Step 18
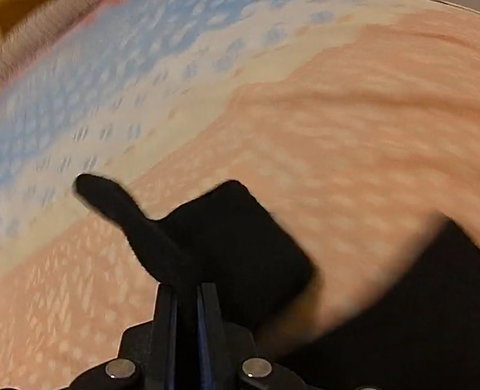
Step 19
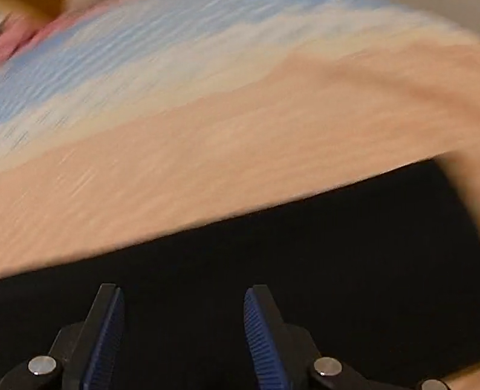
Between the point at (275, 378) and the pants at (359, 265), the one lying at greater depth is the pants at (359, 265).
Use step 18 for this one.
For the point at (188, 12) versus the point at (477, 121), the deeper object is the point at (188, 12).
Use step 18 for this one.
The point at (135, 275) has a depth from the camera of 26.9cm.
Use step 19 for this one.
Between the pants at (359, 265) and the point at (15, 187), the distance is 36.1cm.
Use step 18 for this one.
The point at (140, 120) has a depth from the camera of 43.8cm.
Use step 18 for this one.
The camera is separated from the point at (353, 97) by 28.5cm.
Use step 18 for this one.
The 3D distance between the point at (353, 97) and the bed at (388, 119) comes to 4.3cm.
